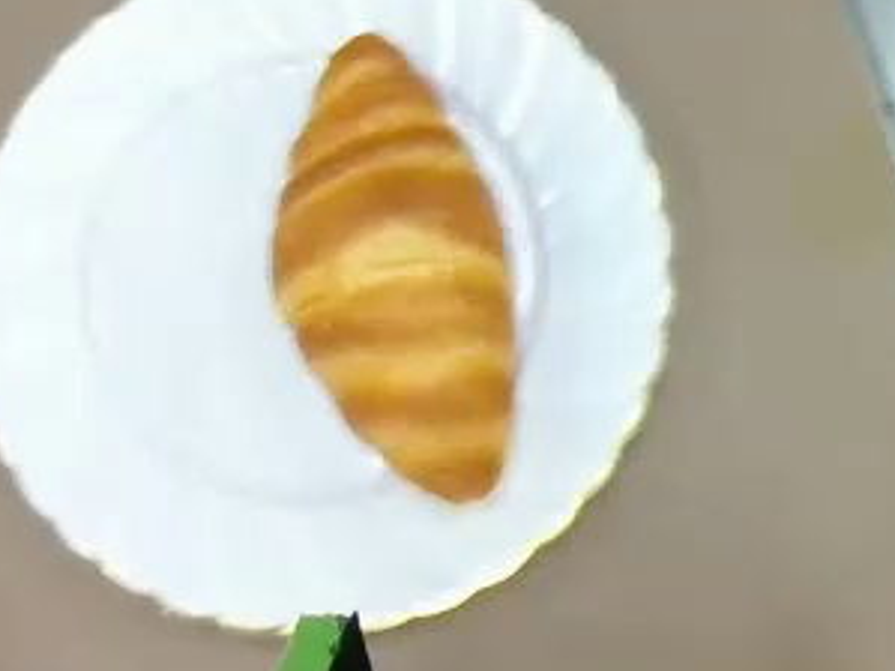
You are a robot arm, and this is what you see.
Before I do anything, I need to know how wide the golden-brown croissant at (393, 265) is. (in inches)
Roughly 2.6 in.
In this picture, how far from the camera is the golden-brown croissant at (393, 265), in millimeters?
Roughly 285 mm.
